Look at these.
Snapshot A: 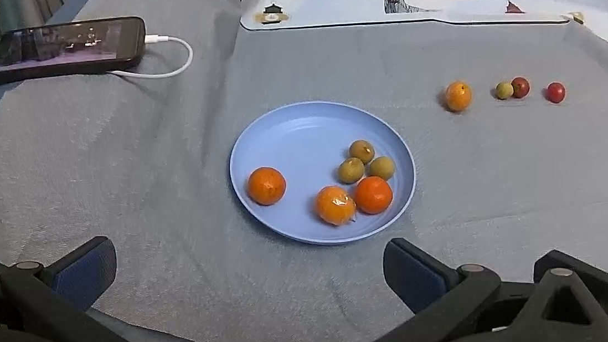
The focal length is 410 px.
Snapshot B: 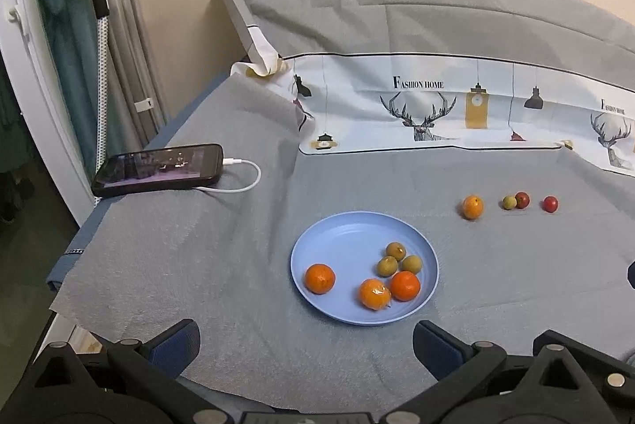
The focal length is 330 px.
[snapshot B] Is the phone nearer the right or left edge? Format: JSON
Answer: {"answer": "left"}
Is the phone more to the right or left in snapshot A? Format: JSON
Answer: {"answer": "left"}
